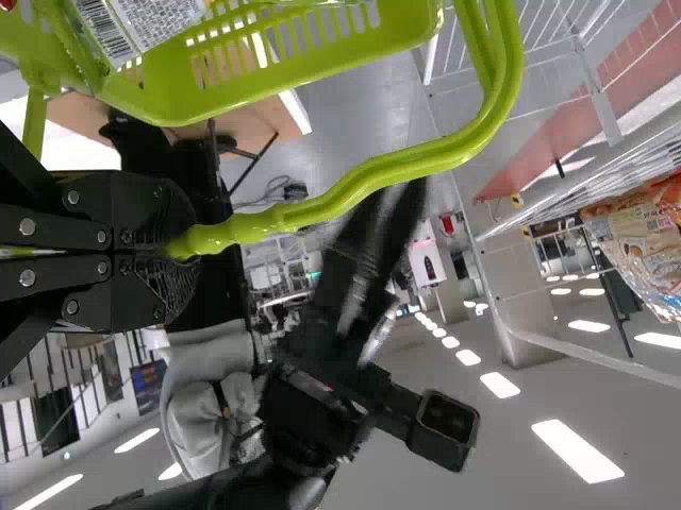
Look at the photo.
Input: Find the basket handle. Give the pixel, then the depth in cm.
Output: x=361, y=175, 21 cm
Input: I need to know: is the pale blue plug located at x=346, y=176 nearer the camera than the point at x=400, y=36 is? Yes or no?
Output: I can't find the pale blue plug in this picture.
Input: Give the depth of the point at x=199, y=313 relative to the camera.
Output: 144 cm
